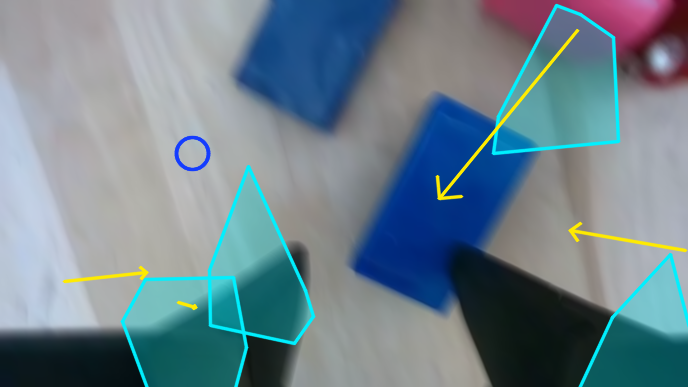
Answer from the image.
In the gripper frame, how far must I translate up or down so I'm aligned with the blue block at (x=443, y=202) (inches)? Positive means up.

+0.8

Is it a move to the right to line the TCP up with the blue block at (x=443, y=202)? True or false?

True

